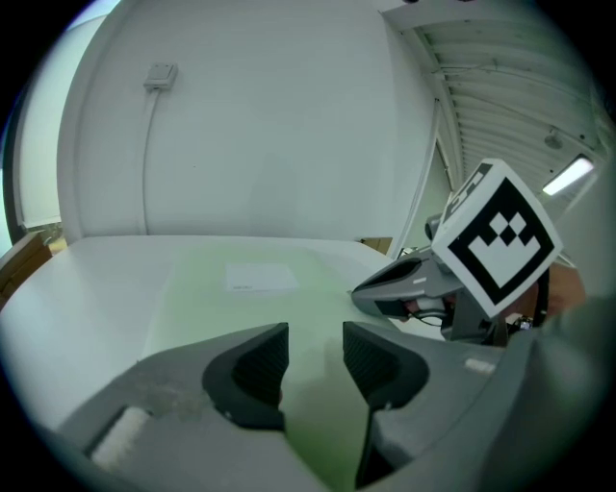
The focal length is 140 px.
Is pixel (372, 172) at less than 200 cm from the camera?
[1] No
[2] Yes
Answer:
[2] Yes
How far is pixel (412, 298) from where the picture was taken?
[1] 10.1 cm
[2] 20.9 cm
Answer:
[1] 10.1 cm
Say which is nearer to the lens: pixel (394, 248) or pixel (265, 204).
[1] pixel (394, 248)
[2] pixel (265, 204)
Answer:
[2] pixel (265, 204)
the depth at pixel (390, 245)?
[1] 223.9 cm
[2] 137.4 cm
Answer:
[2] 137.4 cm
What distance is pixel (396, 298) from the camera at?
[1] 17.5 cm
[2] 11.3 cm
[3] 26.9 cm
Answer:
[2] 11.3 cm
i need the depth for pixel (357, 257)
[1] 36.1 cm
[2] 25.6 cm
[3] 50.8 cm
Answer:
[3] 50.8 cm
